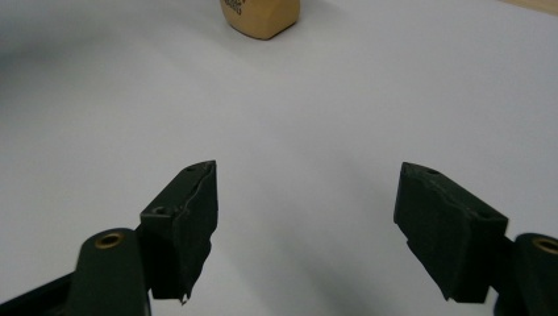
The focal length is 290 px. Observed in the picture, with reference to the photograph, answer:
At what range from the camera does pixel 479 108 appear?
20.7 centimetres

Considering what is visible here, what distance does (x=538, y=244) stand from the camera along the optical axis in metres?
0.064

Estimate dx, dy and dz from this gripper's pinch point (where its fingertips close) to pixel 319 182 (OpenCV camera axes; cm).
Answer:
(1.8, 1.0, 7.6)

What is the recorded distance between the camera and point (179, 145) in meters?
0.220

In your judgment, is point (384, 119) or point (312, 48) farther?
point (312, 48)

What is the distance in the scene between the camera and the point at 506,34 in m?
0.248

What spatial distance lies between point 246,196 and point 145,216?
0.121 metres

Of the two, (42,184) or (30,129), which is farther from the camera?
(30,129)

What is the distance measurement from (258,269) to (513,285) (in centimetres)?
12.2

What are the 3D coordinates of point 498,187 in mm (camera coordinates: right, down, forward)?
(132, 18, 171)

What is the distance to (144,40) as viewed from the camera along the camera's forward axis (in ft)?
1.030

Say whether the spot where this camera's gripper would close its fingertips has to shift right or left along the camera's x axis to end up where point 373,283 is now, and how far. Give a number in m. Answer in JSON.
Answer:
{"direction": "right", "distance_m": 0.041}

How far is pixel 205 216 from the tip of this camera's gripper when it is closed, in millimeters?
41

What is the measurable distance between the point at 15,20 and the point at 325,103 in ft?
1.416

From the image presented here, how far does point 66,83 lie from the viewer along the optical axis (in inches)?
11.13

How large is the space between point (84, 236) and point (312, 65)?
21.8 centimetres

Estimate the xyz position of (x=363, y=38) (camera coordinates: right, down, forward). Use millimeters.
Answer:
(81, -113, 270)

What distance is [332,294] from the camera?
150 millimetres

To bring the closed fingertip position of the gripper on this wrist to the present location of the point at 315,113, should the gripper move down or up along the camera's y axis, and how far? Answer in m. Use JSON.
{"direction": "up", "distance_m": 0.041}

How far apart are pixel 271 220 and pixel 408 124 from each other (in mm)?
120

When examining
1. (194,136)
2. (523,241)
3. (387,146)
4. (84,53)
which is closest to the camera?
(523,241)

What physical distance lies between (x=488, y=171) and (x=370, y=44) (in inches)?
5.91

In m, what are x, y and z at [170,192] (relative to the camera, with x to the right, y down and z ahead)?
(-0.030, 0.010, 0.079)

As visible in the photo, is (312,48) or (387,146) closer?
(387,146)

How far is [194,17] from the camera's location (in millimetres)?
329

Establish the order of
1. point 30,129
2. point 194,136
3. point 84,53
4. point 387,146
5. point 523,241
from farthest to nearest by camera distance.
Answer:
point 84,53
point 30,129
point 194,136
point 387,146
point 523,241

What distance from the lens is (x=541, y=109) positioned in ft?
0.653
